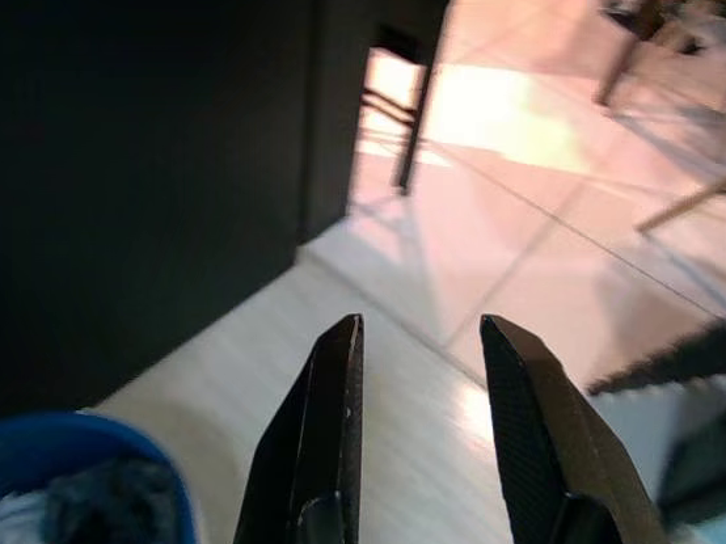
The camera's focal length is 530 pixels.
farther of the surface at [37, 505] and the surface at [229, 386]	The surface at [229, 386]
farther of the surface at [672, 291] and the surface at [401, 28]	The surface at [672, 291]
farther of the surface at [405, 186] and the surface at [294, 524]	The surface at [405, 186]
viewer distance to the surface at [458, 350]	977 mm
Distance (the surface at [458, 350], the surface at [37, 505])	665 mm
